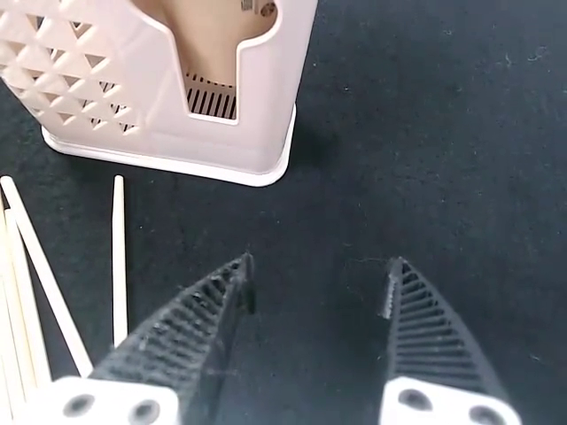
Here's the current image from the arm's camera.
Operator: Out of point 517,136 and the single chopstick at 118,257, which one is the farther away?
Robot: point 517,136
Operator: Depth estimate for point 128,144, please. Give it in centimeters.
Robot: 21.0 cm
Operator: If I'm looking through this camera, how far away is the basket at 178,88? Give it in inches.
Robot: 6.3 in
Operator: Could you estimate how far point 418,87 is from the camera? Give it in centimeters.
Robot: 25.4 cm
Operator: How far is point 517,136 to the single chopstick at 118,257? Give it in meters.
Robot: 0.239 m
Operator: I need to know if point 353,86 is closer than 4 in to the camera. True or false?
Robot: false
